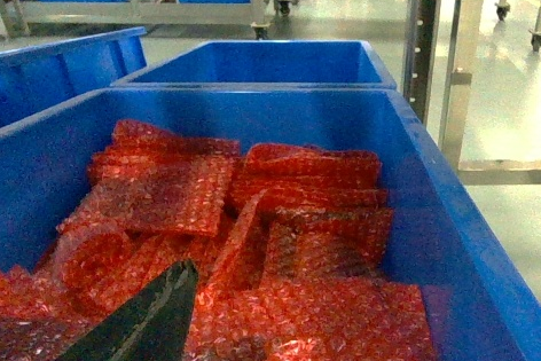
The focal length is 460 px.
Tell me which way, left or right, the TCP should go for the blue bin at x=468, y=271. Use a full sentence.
To reach the blue bin at x=468, y=271, the hand has to go right.
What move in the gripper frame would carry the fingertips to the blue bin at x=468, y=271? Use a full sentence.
In the gripper's frame, the offset from the fingertips to the blue bin at x=468, y=271 is 4.7 centimetres to the right, 6.9 centimetres down and 8.1 centimetres forward.
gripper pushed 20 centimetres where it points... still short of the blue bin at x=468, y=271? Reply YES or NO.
NO
